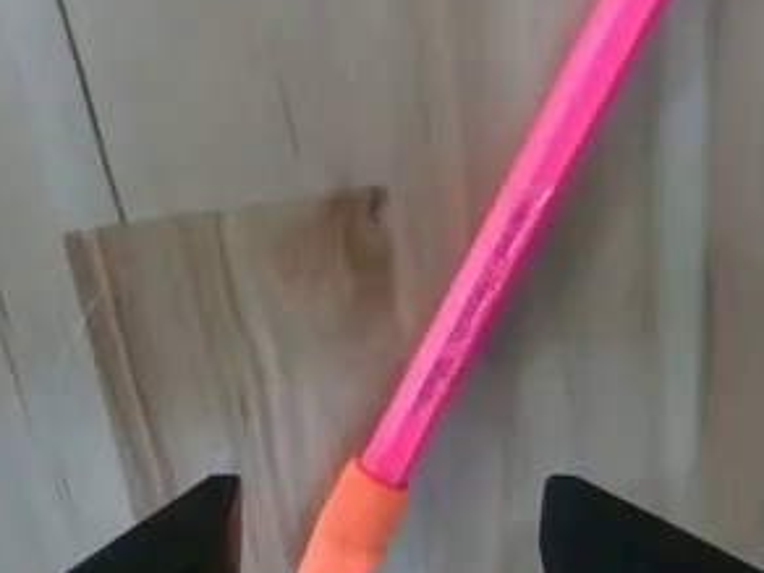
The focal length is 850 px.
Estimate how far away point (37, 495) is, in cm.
13.3
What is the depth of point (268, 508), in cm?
13.7
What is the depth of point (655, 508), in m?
0.143
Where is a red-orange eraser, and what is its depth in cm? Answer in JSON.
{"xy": [362, 508], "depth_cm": 13.3}
